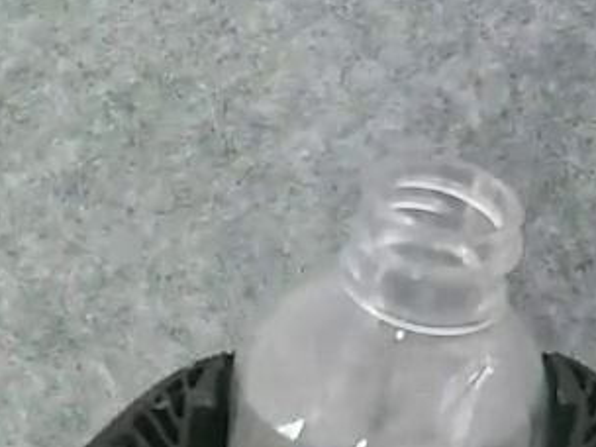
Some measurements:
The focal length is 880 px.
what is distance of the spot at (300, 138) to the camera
approx. 28 cm
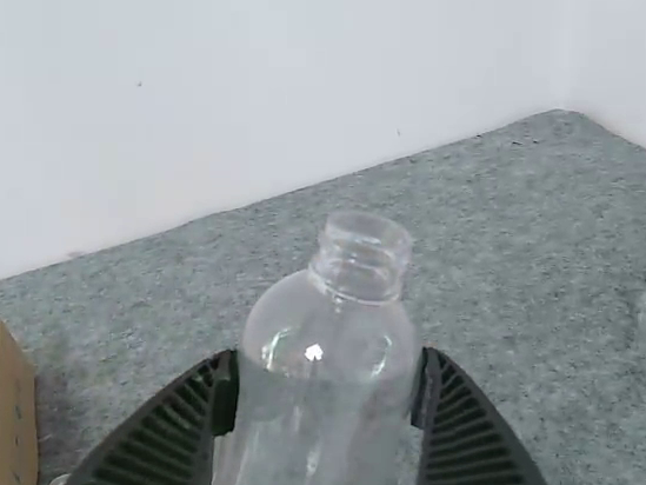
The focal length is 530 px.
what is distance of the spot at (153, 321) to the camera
approx. 39 cm
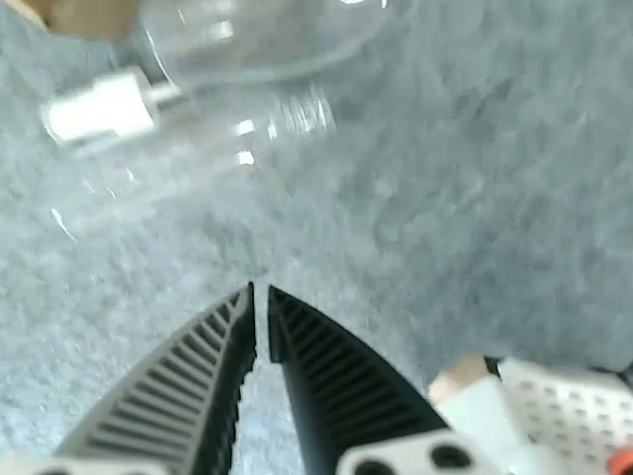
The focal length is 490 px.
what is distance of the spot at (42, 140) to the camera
approx. 22 cm
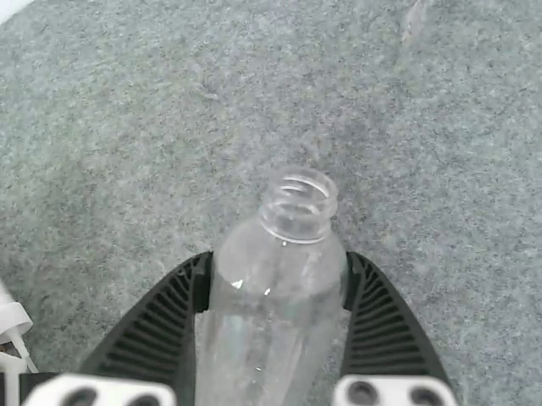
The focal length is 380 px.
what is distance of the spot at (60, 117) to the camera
approx. 33 cm
